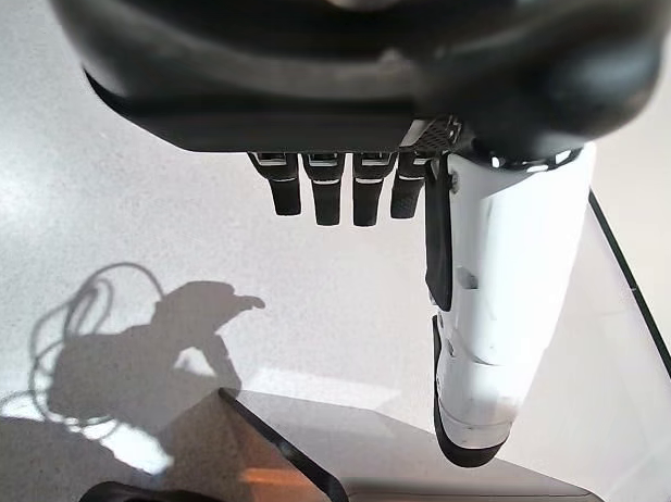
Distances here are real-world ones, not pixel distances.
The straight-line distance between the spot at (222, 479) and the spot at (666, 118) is 166.2 centimetres.
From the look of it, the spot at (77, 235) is 46.8 centimetres from the camera.
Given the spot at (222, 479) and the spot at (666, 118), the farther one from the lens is the spot at (666, 118).
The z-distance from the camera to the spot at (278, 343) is 55.0 centimetres.
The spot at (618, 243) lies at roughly 131.4 centimetres from the camera.
